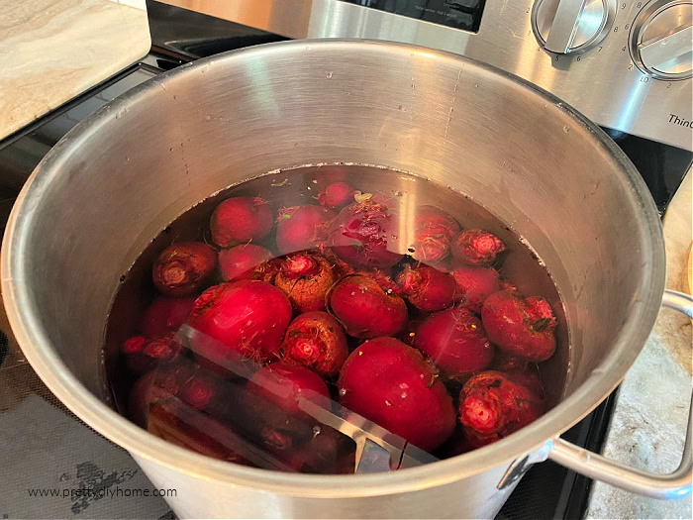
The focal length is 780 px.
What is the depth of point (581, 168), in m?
0.475
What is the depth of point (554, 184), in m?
0.508
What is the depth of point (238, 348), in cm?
46.4
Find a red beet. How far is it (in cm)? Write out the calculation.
Position in the image: (397, 391)
Edges: (350, 354), (449, 434)
Size in the image = sqrt((449 - 350)^2 + (434 - 354)^2) = 127 px
Real size: about 7.0 cm
Depth = focal length * real size / size in the image = 780 * 7.0 / 127 = 43.0 cm
